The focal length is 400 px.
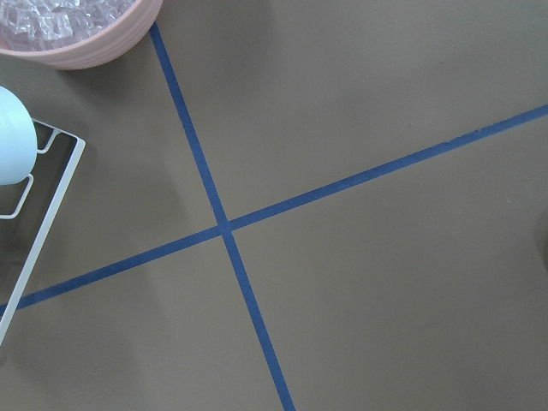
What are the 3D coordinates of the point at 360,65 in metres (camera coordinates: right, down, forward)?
(0.084, -0.140, 0.392)

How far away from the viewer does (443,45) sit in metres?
0.40

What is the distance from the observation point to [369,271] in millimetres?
376

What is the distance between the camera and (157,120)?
0.38 meters

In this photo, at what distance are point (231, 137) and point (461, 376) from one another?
0.31 meters

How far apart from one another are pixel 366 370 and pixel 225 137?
25.5 cm

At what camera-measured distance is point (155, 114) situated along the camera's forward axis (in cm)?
38.5

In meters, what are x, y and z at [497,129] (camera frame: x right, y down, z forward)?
(0.218, -0.077, 0.389)

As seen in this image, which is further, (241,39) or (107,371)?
(241,39)

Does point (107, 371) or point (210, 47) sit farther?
point (210, 47)

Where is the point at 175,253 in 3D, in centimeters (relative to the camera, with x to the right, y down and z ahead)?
(-9.3, 4.2, 37.4)

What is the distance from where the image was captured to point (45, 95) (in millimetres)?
383

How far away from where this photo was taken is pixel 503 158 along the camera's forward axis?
0.39 metres

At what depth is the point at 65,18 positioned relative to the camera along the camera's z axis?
331 mm

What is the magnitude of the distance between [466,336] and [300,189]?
0.21m

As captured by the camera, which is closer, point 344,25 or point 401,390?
point 401,390

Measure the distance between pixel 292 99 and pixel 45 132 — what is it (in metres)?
0.23

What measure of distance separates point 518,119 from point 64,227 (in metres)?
0.45

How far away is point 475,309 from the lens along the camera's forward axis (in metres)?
0.37

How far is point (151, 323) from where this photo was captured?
0.37m

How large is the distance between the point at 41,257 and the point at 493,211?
0.43 m
